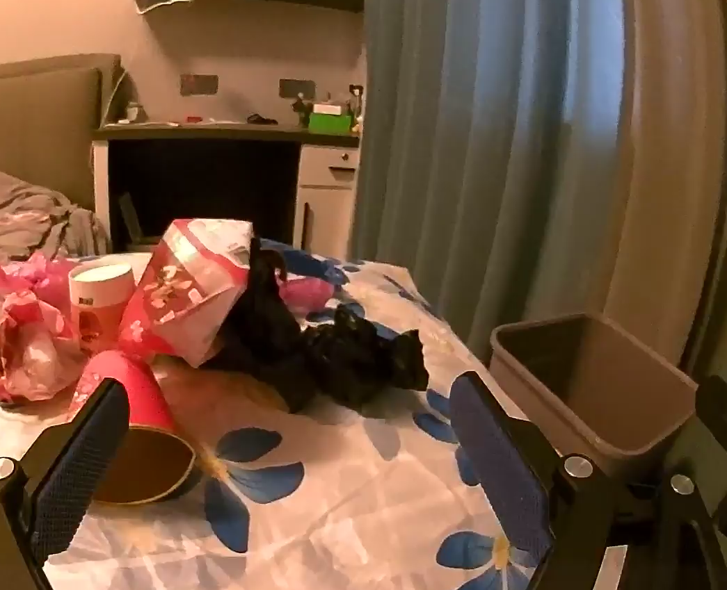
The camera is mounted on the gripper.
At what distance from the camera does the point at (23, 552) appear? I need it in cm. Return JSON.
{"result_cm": 4.1}
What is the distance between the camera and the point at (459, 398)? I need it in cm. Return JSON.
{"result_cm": 10.5}
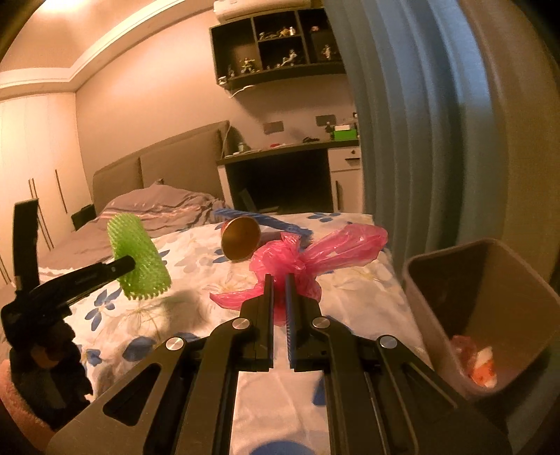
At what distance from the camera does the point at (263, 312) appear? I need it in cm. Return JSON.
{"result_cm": 9.2}
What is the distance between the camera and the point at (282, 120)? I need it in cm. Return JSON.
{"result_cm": 170.3}
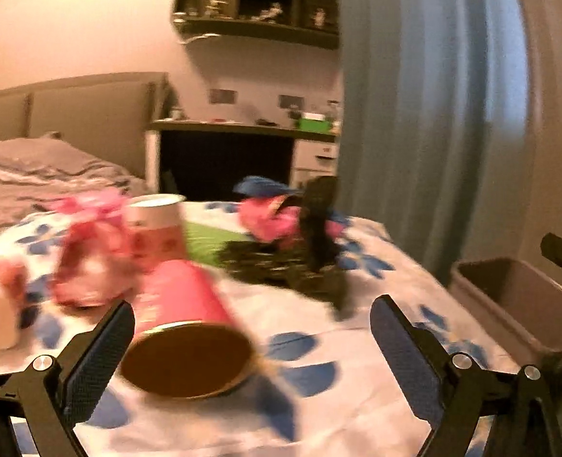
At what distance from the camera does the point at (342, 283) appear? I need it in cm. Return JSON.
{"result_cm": 25.3}
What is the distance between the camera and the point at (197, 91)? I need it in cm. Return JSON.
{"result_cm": 169.3}
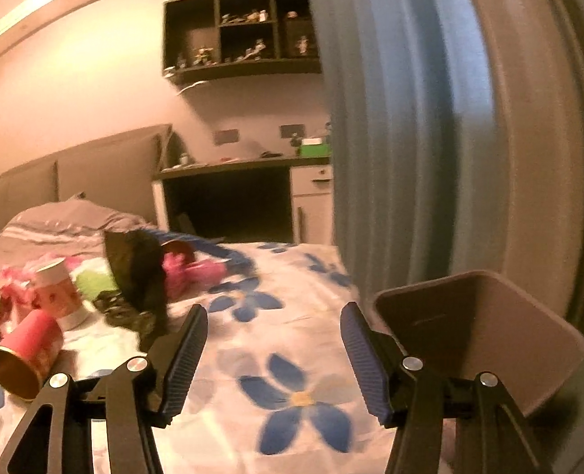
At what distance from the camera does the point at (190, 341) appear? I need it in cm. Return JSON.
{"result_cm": 9.0}
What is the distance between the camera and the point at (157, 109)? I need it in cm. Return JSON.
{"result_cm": 164.6}
